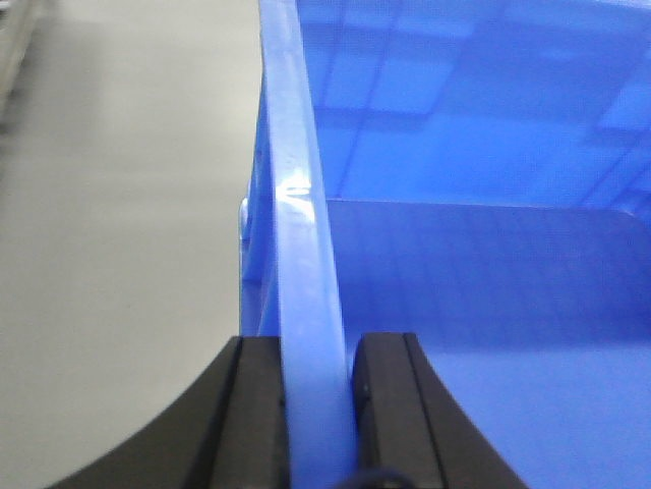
What is the true 3D distance from the spot at (x=440, y=47) to the spot at (x=302, y=89)? No need to be exact.
15 cm.
For this image, determine the depth of the spot at (x=395, y=379). No need to be exact.
10 cm.
depth of the spot at (x=294, y=292)
No need to be exact.
11 cm.
what depth is the spot at (x=539, y=283) at
No need to be exact.
37 cm.
How far off is the spot at (x=303, y=234) from whoever took this picture? No need to be exact.
12 cm.
Looking at this photo, what's the depth of the spot at (x=302, y=89)? No need to be exact.
16 cm.
How much distance separates the camera from the spot at (x=549, y=173)? No need to be exact.
37 cm.
Work out how far the spot at (x=440, y=47) is from the camera's viewpoint. No need to be exact.
27 cm.
